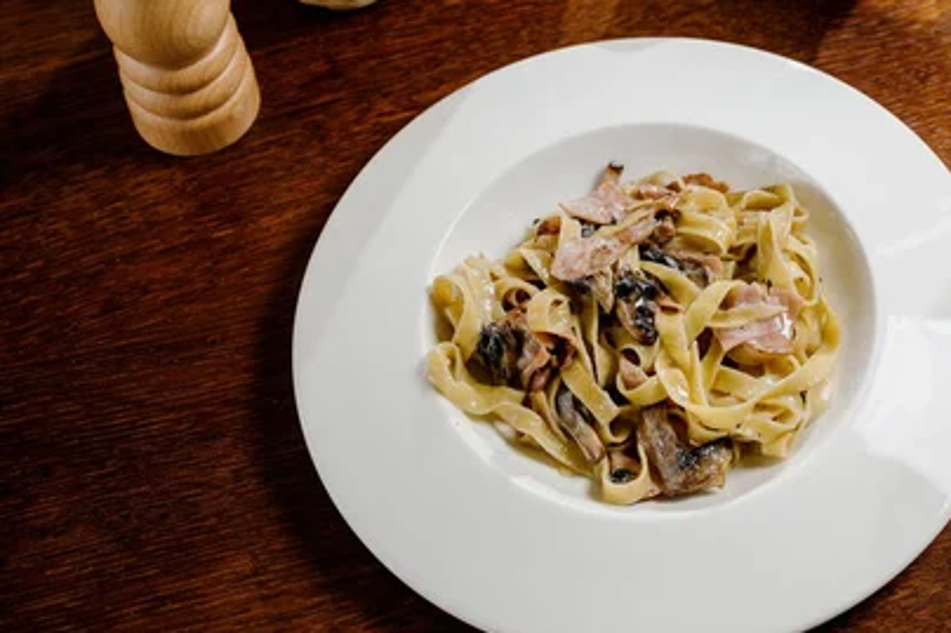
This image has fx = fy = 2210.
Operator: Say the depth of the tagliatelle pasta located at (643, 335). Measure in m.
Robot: Maybe 0.906 m.
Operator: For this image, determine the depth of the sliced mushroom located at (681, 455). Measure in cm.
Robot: That's 87.9 cm.
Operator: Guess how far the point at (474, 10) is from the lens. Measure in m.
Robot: About 1.047 m.
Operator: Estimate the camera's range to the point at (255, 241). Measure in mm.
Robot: The point at (255, 241) sits about 971 mm away.
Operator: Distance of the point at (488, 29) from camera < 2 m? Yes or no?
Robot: yes
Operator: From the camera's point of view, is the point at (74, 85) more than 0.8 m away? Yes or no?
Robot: yes
